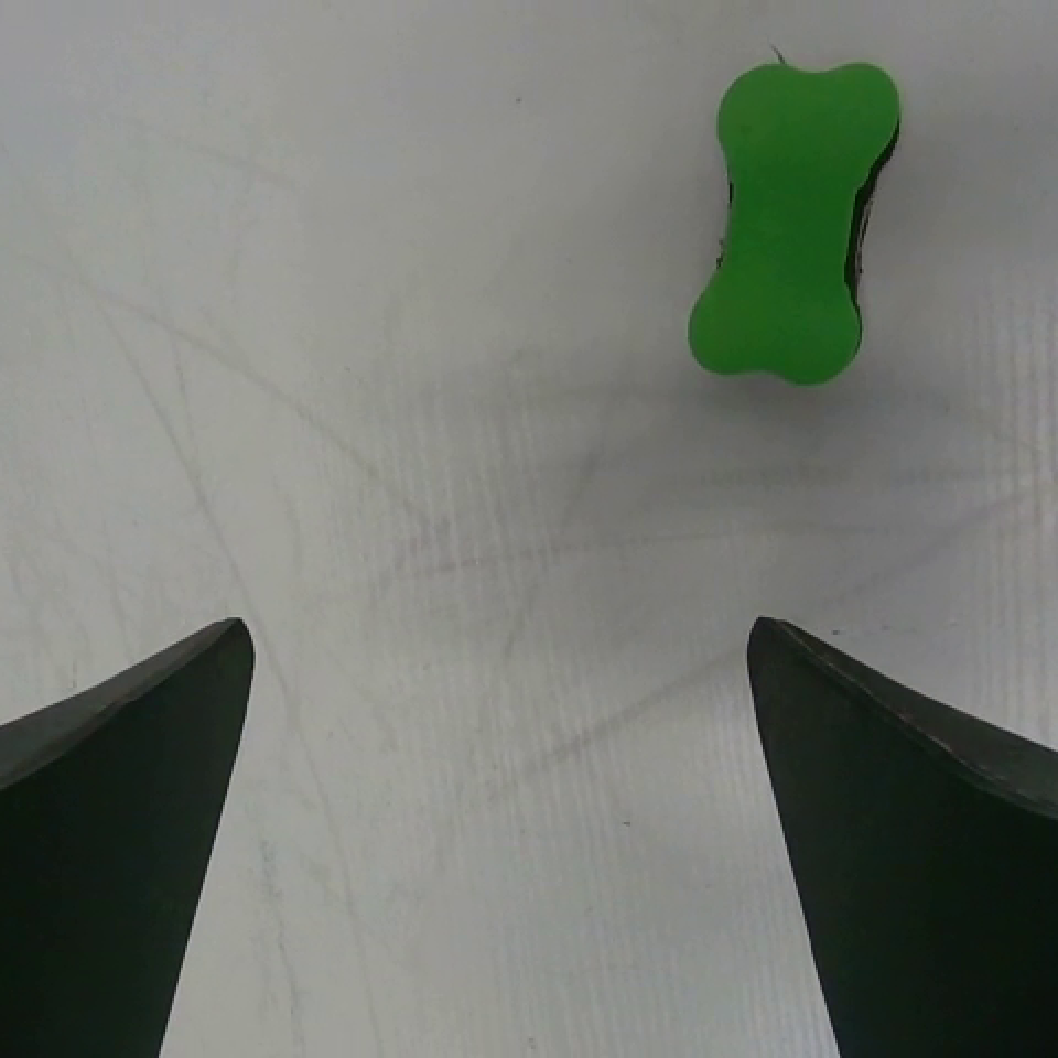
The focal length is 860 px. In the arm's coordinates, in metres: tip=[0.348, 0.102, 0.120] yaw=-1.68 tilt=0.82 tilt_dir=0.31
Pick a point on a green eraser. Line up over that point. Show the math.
Green eraser: pixel (807, 137)
Spot straight below the gripper: (655, 546)
Error right in the picture ≈ 0.039 m
Error up in the picture ≈ 0.103 m
Picture right, in the arm's axes = (cos(yaw), sin(yaw)) = (cos(-1.68), sin(-1.68)) = (-0.109, -0.994)
Picture up, in the arm's axes = (-sin(yaw), cos(yaw)) = (0.994, -0.109)
Move = error right × picture right + error up × picture up = 0.039 × (-0.109, -0.994) + 0.103 × (0.994, -0.109) = (0.098, -0.050) m
Goal = tip + move = (0.348, 0.102) + (0.098, -0.050) = (0.446, 0.052) m
Distance to move = √(0.098² + (-0.050)²) = 0.110 m
Lined up already (within 0.02 m)? 0.110 ≥ 0.02, so no
